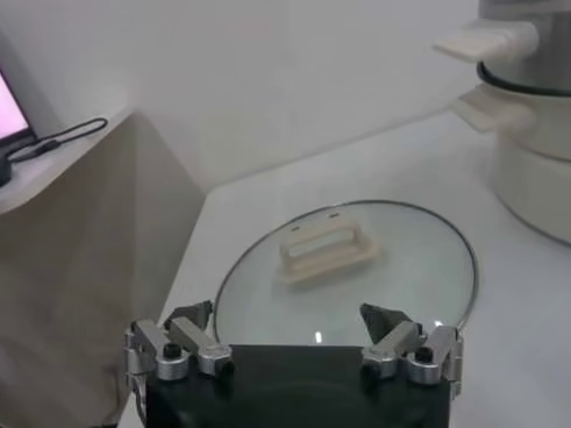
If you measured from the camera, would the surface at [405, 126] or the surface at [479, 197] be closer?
surface at [479, 197]
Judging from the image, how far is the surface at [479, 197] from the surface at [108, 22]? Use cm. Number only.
60.1
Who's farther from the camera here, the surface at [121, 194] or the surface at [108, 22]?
surface at [121, 194]
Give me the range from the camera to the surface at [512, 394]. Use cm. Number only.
26.6
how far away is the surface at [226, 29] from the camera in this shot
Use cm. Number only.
60.5
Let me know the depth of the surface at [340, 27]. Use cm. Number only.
60.3
